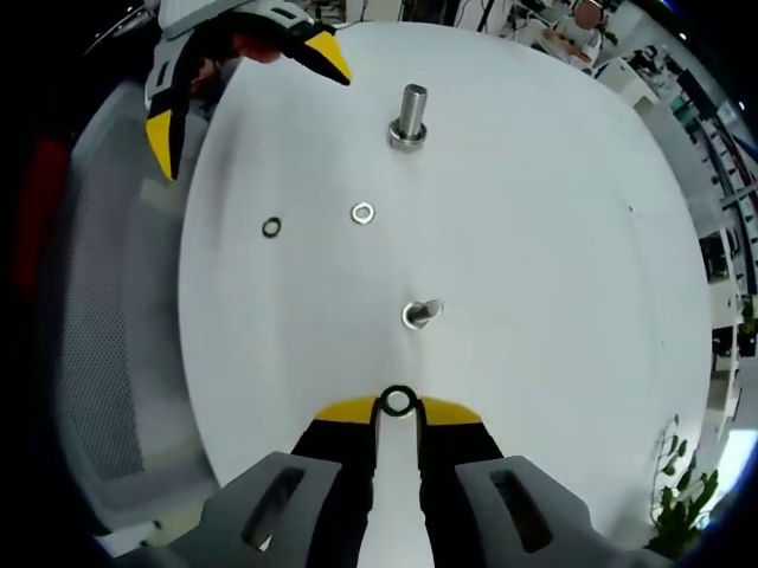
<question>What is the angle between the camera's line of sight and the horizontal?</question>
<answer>Around 79 deg.</answer>
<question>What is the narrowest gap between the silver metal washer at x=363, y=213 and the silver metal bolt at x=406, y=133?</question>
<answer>Around 7 cm.</answer>
